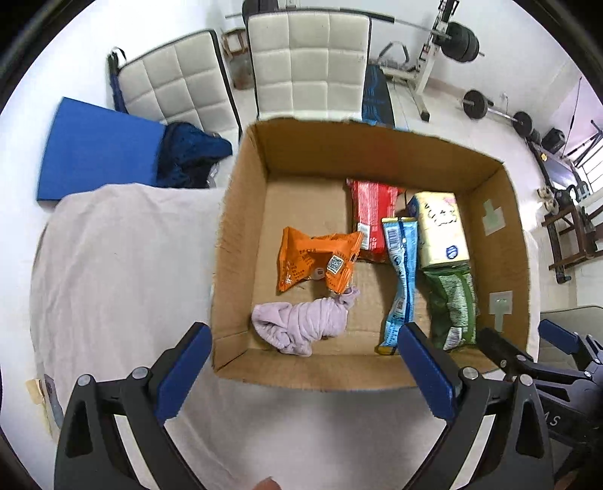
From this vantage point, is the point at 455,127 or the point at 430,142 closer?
the point at 430,142

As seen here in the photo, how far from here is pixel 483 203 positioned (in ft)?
0.780

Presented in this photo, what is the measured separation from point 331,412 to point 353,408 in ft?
0.087

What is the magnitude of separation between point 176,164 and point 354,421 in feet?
2.374

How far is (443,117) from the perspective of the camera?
45.43 inches

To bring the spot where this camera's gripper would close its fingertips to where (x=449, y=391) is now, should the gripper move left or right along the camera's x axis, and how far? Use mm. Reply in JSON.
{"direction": "right", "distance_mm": 53}

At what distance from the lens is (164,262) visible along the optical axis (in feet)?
0.872

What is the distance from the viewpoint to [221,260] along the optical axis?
17.3cm

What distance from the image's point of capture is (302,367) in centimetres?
19.1

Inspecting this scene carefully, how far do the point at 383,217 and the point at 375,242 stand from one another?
3.1 cm

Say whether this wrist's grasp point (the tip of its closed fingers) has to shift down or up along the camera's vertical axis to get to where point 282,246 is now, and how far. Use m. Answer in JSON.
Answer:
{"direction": "up", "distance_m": 0.047}

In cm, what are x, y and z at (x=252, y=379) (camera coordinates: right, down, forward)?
(-3.6, 9.0, 15.2)

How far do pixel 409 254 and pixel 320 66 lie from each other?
0.648 metres

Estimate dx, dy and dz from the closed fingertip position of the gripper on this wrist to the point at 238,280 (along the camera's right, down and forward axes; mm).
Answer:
(-57, -14, 79)

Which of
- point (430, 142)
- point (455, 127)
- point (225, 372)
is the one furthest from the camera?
point (455, 127)

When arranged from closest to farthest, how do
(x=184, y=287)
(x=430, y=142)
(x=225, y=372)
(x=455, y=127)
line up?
(x=225, y=372) < (x=430, y=142) < (x=184, y=287) < (x=455, y=127)

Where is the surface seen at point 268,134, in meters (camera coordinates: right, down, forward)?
(-0.035, -0.134, 0.223)

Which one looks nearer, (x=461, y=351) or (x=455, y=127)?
(x=461, y=351)

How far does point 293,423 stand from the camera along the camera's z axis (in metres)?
0.217

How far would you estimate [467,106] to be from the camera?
3.681ft

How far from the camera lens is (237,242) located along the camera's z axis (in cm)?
20.5

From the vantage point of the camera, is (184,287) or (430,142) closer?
(430,142)

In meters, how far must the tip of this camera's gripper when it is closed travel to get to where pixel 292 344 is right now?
0.097

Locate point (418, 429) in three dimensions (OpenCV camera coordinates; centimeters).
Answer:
(15.3, 22.2, 20.8)

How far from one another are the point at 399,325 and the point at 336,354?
0.251 ft

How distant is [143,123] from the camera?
0.474 metres

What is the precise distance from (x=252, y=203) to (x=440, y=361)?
0.721ft
